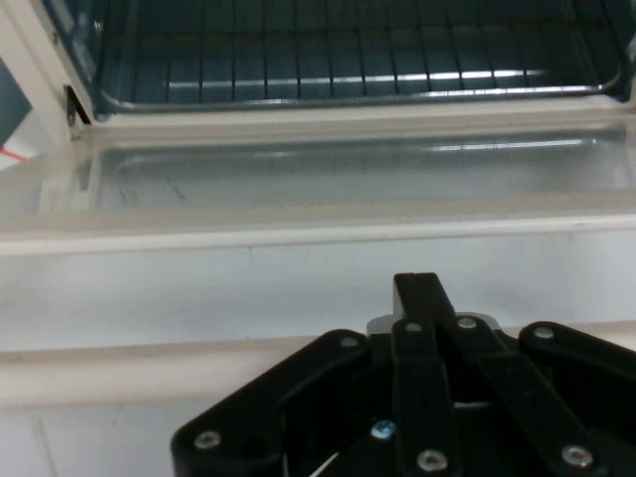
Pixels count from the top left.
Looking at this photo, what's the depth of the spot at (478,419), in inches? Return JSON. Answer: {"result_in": 4.6}
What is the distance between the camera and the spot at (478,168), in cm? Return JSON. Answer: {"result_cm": 41.8}
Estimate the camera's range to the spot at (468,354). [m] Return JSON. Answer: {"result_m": 0.134}
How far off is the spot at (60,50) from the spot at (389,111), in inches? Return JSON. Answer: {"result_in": 8.6}
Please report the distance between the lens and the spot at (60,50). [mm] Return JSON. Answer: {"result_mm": 377}
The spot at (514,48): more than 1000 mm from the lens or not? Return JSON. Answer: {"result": false}
